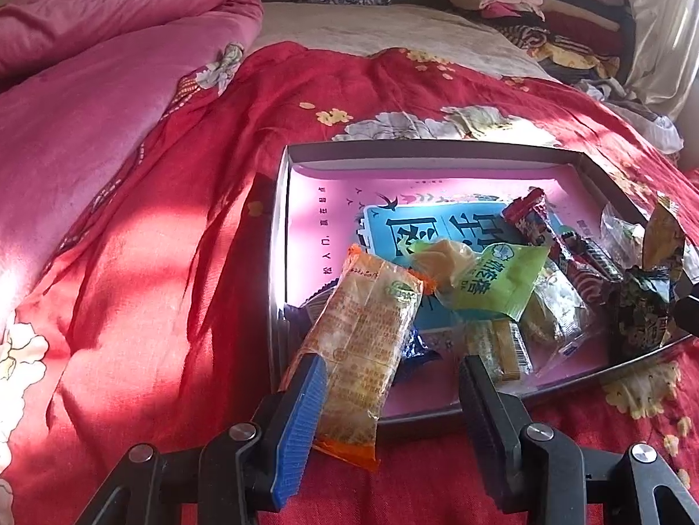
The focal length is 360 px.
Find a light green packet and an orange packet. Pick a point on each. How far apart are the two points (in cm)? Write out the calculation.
Light green packet: at (496, 280), depth ~ 19.2 cm
Orange packet: at (362, 338), depth ~ 14.1 cm
Offset across the image ~ 7.2 cm
Depth offset = 19.2 - 14.1 = 5.1 cm
Distance = sqrt(offset across the image**2 + depth offset**2) = sqrt(7.2**2 + 5.1**2) = 8.8 cm
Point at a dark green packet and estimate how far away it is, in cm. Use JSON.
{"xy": [638, 318], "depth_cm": 18.4}
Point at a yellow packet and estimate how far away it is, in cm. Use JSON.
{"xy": [664, 237], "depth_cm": 20.0}
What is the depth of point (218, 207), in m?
0.254
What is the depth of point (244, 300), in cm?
19.9
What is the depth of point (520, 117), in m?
0.454
